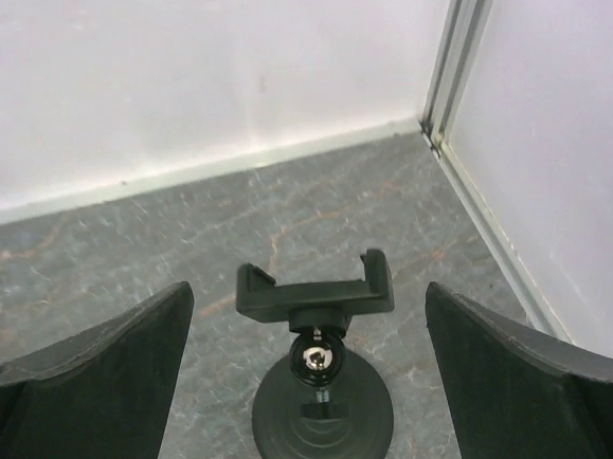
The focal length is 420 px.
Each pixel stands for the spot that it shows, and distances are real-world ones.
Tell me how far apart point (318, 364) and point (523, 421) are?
0.117 m

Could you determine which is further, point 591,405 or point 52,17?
point 52,17

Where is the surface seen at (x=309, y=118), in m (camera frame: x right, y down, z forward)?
(0.004, -0.132, 0.497)

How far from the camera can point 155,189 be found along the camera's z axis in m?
0.476

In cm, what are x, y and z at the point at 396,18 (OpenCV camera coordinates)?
(9.2, -21.5, 42.1)

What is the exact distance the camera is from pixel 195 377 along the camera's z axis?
356mm

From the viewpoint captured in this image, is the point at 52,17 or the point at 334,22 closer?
the point at 52,17

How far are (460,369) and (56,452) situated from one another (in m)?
0.097

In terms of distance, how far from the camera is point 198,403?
34.4cm

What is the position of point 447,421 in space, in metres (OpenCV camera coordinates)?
(0.114, 0.155, 0.327)

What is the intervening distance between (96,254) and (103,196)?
82 mm

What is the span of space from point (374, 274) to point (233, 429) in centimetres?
22.3

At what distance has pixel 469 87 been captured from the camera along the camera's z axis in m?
0.461

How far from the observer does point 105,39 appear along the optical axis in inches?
14.42

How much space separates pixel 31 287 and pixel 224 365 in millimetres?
218

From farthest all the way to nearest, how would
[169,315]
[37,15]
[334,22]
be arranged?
[334,22]
[37,15]
[169,315]

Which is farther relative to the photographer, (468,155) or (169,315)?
(468,155)

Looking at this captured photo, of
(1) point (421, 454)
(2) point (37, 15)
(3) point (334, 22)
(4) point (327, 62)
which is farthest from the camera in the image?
(4) point (327, 62)

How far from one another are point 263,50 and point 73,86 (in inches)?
7.19

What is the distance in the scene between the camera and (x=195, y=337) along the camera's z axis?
14.79 inches

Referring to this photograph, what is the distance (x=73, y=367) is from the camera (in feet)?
0.260

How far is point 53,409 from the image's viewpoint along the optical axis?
2.83 inches

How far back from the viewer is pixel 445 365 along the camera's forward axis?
0.127 m
